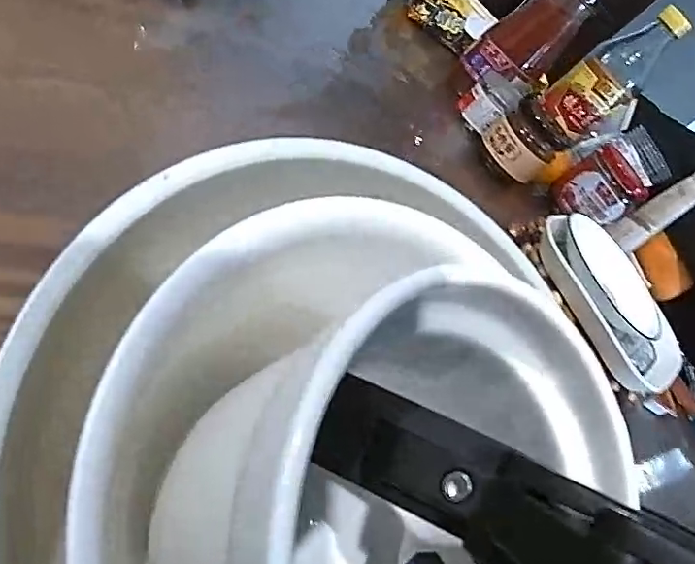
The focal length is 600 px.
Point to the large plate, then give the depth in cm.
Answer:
(29, 480), 6.4 cm

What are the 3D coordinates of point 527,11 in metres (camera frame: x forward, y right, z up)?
(0.546, 0.187, 0.283)

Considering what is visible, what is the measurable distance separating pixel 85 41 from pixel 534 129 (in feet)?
1.18

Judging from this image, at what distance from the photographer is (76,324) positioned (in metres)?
0.07

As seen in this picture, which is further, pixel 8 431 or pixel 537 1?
pixel 537 1

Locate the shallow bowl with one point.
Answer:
[126,459]

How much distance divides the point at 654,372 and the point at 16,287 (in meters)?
0.41

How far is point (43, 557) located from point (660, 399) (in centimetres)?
53.7

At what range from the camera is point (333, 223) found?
0.325ft

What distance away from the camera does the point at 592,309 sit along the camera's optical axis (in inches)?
14.76

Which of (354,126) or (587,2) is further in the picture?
(587,2)

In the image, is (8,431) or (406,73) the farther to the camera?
(406,73)

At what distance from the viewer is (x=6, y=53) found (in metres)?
0.25

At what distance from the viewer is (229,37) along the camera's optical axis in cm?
39.2

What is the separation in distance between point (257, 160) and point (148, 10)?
1.090 feet

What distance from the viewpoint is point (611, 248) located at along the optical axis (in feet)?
1.49

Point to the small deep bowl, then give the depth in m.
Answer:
[253,516], 0.060 m

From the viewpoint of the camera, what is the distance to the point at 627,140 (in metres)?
0.64

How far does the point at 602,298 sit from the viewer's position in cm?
39.0

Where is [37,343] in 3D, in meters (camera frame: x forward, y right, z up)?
(0.069, -0.040, -0.007)
